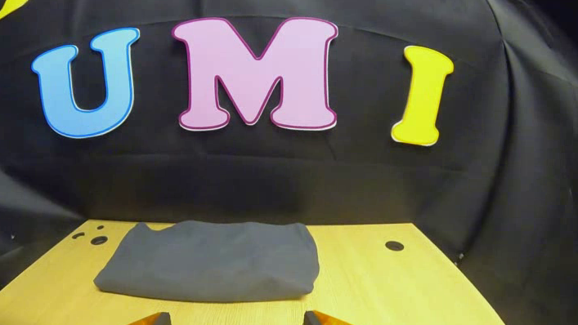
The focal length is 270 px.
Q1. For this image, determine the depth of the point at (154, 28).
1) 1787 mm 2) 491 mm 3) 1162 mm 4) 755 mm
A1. 2

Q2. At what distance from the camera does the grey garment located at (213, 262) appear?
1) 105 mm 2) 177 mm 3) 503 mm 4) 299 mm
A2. 3

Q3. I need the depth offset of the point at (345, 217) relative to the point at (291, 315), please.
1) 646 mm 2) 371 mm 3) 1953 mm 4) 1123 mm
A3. 2

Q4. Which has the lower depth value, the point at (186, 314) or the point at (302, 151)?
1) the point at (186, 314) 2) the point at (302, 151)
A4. 1

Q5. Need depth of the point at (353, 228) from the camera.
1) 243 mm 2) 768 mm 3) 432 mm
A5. 2

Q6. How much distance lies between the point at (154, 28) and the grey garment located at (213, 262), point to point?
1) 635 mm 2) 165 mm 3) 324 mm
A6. 1

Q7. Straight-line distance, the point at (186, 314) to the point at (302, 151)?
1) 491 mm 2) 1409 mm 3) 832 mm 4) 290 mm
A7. 1

